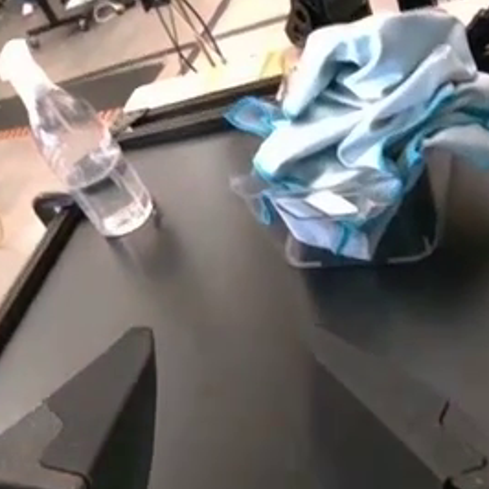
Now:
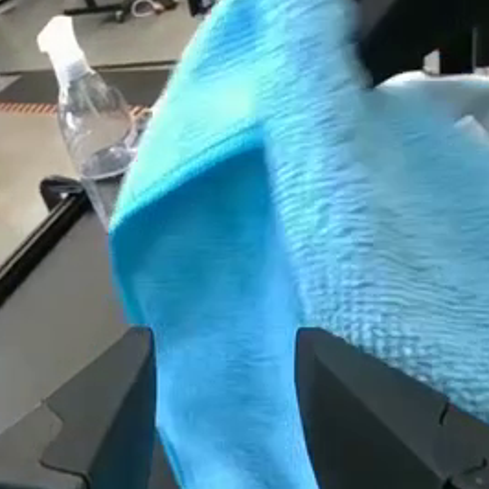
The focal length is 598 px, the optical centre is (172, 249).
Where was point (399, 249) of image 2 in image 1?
moved
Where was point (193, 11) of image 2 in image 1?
[146, 7]
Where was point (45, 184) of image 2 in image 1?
[37, 203]
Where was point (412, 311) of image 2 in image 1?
moved
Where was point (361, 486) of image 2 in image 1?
on the gripper
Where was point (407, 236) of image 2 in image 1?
moved
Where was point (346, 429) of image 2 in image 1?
on the gripper
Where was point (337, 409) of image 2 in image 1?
on the gripper
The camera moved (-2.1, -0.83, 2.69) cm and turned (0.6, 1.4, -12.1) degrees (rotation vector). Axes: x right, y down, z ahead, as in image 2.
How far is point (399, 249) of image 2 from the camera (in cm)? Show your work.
Match in image 1: it moved, so can't triangulate
Depth ≈ 11.3 cm
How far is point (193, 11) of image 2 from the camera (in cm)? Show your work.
Match in image 1: (146, 7)
Lens distortion: small
Corrected for the turn = (146, 7) rotated by (-0.6, -1.4, 12.1) degrees = (182, 13)
Disparity in x = 182 - 193 = -11 px
Pixels from centre = 182 - 172 = 10 px
Depth = (focal length * move right - pixels from centre * move ahead) / disparity = (598 * (-2.1) - 10 * 2.69) / (-11) = (-1255.8 - 26.9) / (-11) = -1282.7 / (-11) = 116.6 cm
